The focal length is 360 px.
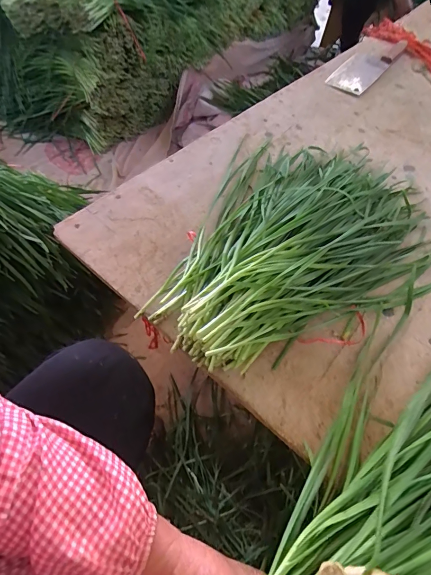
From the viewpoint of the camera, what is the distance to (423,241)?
0.54m

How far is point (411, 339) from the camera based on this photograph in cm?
45.0

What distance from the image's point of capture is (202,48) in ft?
3.70

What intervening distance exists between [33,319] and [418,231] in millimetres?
690

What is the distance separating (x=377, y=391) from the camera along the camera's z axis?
1.342 ft

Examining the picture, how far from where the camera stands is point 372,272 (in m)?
0.49

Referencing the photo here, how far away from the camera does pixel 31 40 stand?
1.09 metres

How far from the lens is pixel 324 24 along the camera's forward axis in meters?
1.57

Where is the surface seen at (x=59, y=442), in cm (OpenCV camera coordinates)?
(-12.9, 12.8, 30.0)

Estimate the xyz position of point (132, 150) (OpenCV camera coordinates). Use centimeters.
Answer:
(-27.9, -46.3, 122.0)

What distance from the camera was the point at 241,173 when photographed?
0.59 m

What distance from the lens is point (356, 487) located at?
314 mm

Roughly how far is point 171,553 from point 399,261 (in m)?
0.44

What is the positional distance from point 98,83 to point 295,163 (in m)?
0.69

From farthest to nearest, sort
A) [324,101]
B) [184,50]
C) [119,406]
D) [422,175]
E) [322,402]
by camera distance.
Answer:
[184,50] → [324,101] → [422,175] → [322,402] → [119,406]

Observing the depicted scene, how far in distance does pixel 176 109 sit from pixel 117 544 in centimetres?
125.6

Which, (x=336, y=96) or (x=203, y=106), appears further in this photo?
(x=203, y=106)

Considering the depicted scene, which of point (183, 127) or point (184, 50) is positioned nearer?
point (184, 50)

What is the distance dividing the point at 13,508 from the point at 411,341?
1.448 ft

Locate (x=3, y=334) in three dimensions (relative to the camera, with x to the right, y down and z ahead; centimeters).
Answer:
(-38.2, 8.4, 65.1)

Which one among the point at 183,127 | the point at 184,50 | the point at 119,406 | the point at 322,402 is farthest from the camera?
the point at 183,127

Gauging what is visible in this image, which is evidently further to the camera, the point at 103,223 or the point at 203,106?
the point at 203,106

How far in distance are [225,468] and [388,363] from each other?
39.4 cm
